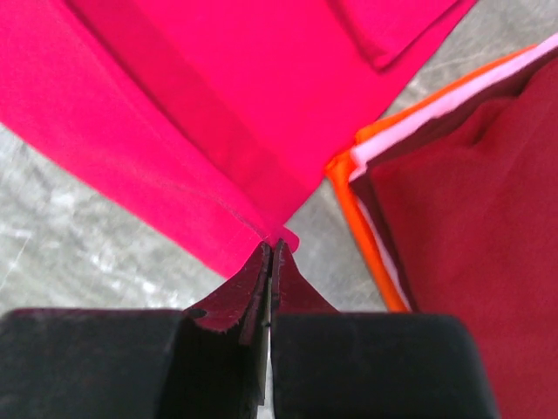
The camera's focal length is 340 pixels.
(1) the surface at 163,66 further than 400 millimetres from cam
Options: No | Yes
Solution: No
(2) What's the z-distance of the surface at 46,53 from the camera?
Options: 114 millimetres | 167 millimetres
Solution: 167 millimetres
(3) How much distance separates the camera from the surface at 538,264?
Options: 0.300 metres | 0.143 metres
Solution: 0.143 metres
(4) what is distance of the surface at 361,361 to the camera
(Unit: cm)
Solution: 3.1 centimetres
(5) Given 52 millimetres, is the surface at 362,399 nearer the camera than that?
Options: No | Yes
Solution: Yes
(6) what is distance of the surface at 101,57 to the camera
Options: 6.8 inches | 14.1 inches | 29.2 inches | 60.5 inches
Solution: 6.8 inches
